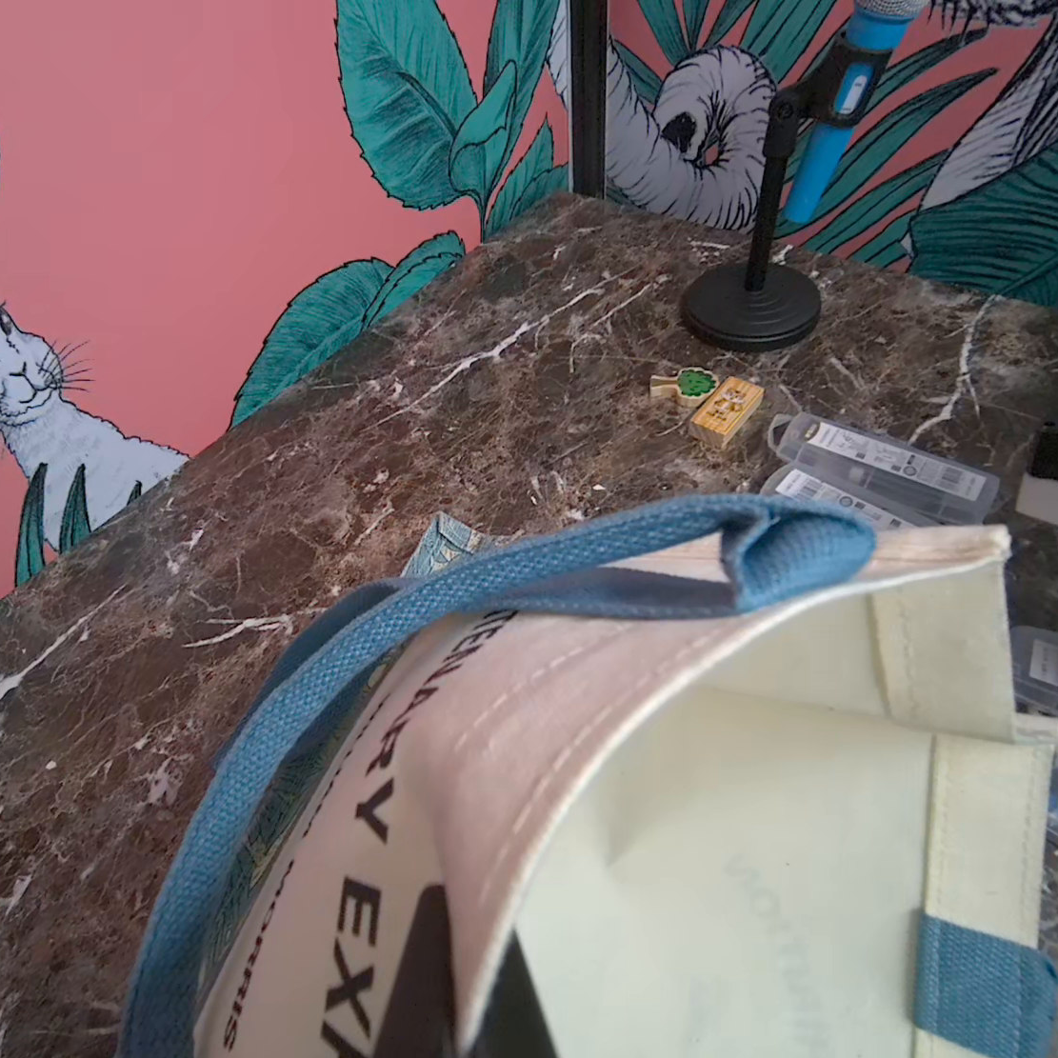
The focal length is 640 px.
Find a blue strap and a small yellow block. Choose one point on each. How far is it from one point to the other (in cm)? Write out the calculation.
Blue strap: pixel (988, 986), depth ≈ 18.2 cm
Small yellow block: pixel (734, 402), depth ≈ 51.8 cm
Offset across the image ≈ 24.0 cm
Depth offset = 51.8 − 18.2 = 33.6 cm
Straight-line distance = √(offset across the image² + depth offset²) = √(24.0² + 33.6²) = 41.3 cm
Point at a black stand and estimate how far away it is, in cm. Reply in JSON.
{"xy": [747, 307], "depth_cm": 57.8}
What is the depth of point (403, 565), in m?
0.474
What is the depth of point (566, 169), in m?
0.811
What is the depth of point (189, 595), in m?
0.492
